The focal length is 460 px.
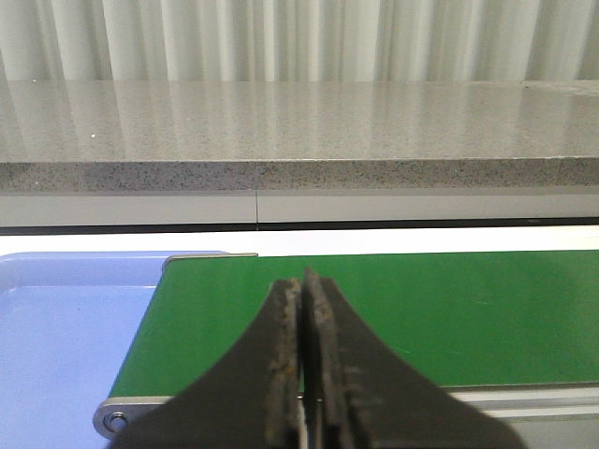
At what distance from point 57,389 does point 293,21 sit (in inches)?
35.67

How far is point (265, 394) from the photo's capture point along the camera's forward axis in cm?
6.7

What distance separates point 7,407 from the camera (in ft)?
1.077

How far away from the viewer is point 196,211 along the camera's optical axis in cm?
57.8

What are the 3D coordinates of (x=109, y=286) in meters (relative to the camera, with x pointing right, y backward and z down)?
(-0.193, -0.466, 0.084)

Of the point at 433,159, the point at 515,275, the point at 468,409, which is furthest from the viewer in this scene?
the point at 433,159

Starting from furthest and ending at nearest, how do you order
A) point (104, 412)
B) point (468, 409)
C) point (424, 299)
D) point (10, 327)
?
point (10, 327) → point (424, 299) → point (104, 412) → point (468, 409)

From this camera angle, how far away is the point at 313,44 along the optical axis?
1041 millimetres

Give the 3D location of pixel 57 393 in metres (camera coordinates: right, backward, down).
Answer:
(-0.179, -0.341, 0.140)

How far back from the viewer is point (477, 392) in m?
0.258

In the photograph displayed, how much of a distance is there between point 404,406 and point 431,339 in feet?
0.822

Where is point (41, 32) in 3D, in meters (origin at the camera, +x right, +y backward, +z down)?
(-0.608, -1.088, -0.403)

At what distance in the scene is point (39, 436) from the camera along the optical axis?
12.09 inches

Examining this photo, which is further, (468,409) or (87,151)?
(87,151)

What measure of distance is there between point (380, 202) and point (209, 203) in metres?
0.215

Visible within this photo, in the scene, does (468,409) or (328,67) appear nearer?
(468,409)

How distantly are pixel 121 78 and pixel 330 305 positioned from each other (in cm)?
112.0

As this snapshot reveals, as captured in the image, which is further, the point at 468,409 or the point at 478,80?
the point at 478,80

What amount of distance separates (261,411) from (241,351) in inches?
0.83

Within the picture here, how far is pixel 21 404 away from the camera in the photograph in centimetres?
33.1

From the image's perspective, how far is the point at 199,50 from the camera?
1077mm

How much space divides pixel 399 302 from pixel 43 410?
0.866ft

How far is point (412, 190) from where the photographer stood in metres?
0.570
